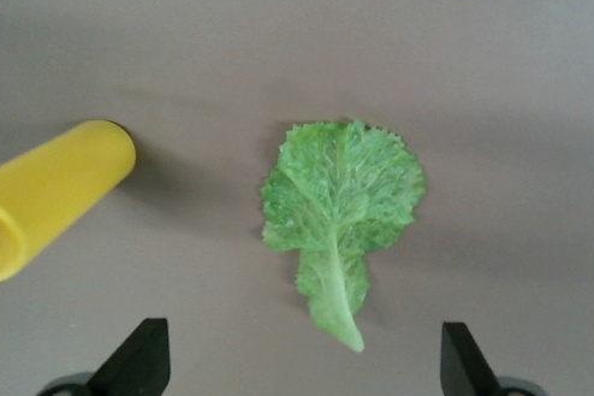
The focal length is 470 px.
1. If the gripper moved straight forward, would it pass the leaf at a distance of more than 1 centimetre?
Yes
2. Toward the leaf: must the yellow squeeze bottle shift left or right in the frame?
right
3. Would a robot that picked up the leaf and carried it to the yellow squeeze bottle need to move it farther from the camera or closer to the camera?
closer
